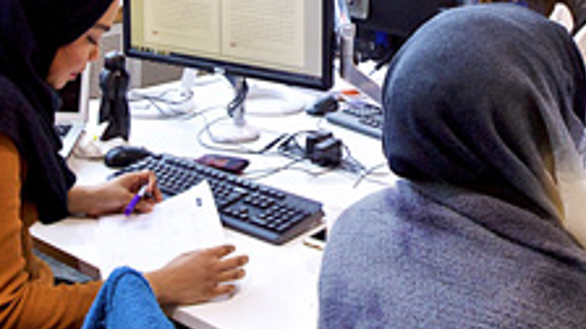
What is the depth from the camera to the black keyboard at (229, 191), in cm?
219.5
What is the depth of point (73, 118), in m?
2.63
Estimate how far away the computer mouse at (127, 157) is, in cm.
246.3
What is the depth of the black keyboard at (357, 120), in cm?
285.4
